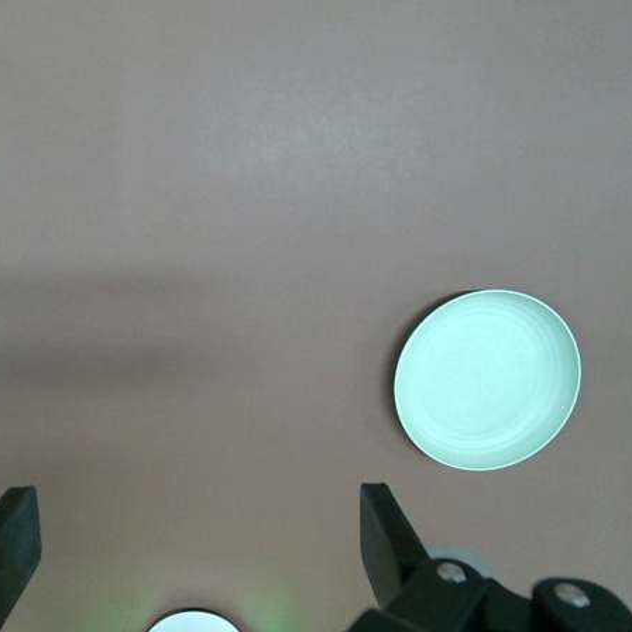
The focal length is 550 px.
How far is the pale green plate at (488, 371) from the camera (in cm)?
64.5
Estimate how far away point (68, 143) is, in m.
0.60
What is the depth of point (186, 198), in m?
0.61
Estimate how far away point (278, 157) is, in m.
0.61
